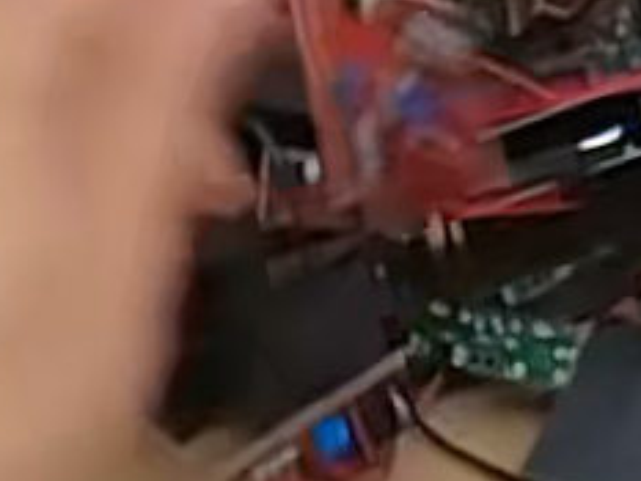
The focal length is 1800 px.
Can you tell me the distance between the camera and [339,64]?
0.348 metres

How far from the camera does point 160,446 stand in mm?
416

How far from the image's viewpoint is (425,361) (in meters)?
0.412

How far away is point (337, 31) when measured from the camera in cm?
34.8

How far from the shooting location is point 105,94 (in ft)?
0.904

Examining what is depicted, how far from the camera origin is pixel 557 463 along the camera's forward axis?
15.44 inches

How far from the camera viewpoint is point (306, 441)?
376 mm

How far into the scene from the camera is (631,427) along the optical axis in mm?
395

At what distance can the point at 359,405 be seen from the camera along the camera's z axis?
0.381 m
